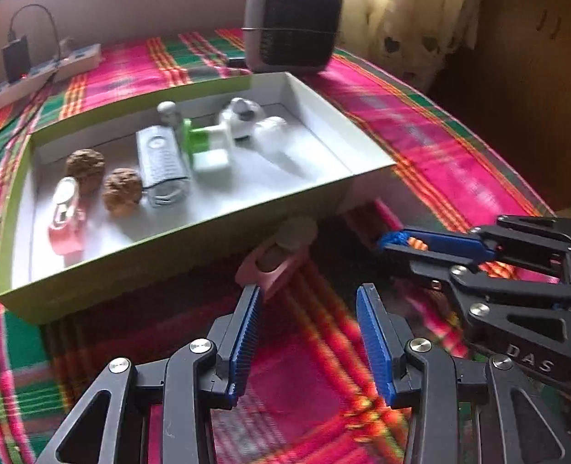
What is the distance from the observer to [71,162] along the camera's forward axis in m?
0.140

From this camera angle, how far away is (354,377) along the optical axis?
0.394 feet

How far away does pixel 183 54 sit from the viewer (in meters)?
0.342

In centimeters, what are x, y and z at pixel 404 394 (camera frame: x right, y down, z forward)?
(3.1, 4.5, 6.3)

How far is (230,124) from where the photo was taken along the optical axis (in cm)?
20.4

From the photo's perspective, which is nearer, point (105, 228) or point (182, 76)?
point (105, 228)

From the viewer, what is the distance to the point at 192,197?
171 mm

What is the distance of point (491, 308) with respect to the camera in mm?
83

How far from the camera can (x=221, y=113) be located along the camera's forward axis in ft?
0.692

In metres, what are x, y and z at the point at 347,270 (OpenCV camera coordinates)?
(0.035, 0.022, 0.158)

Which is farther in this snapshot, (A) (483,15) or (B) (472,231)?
(A) (483,15)

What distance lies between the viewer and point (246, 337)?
0.298 feet

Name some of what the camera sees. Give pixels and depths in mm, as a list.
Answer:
- grey round lid (297, 234): 145 mm

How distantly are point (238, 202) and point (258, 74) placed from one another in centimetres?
13.1

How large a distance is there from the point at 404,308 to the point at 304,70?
0.302m

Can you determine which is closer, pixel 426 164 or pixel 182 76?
pixel 426 164

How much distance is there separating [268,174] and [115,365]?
15.6 cm

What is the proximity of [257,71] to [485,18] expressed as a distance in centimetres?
93.2
